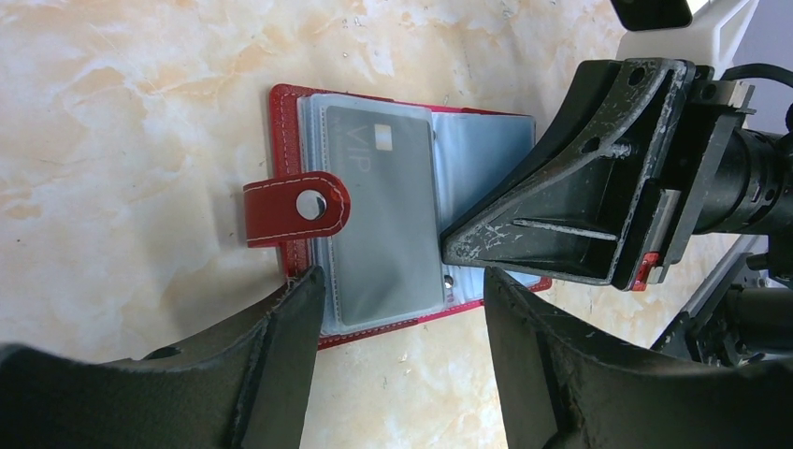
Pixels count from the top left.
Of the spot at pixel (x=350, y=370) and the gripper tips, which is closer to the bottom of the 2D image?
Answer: the spot at pixel (x=350, y=370)
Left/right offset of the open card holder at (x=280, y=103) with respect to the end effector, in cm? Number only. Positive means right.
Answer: -4.7
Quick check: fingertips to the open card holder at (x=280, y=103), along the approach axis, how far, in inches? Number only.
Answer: 2.1
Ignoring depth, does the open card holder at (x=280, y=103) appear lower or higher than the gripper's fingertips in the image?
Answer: higher
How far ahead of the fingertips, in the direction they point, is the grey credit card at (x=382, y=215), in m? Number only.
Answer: 0.030
